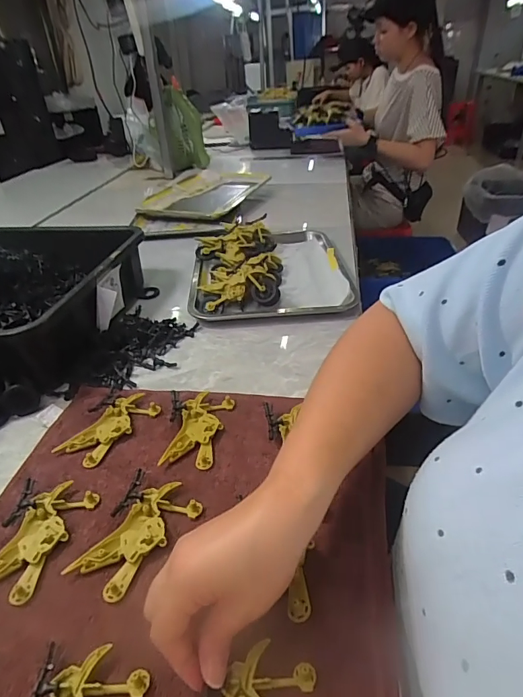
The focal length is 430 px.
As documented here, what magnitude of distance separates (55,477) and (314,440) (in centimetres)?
26.7

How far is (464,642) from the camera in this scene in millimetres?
213

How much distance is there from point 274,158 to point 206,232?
0.987m

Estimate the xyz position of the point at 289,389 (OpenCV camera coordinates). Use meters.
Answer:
(0.033, 0.049, 0.514)

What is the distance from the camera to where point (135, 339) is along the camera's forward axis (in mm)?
597

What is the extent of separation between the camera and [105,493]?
0.389 meters

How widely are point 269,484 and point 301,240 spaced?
0.733 metres

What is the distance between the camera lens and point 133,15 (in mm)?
1431

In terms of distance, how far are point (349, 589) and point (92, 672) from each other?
174 millimetres

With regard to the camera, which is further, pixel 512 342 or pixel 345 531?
pixel 345 531

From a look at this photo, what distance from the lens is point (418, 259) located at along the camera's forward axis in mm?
1839

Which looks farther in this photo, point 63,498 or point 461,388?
point 63,498

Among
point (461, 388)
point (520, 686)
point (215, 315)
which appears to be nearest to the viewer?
point (520, 686)

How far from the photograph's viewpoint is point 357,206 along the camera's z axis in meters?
1.739

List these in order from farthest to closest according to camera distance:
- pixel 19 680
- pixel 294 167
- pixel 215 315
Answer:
pixel 294 167, pixel 215 315, pixel 19 680

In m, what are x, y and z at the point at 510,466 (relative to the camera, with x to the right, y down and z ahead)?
(0.128, 0.061, 0.223)

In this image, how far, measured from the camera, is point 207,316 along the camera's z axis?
64.0 cm

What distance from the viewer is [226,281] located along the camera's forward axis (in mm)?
670

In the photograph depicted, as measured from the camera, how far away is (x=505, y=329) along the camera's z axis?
0.926ft

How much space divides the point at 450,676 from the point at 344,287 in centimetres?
55.6

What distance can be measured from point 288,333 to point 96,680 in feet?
1.493

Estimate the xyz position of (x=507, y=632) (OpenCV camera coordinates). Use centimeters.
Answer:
(11.2, 13.0, 19.6)

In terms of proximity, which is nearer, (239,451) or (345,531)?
(345,531)
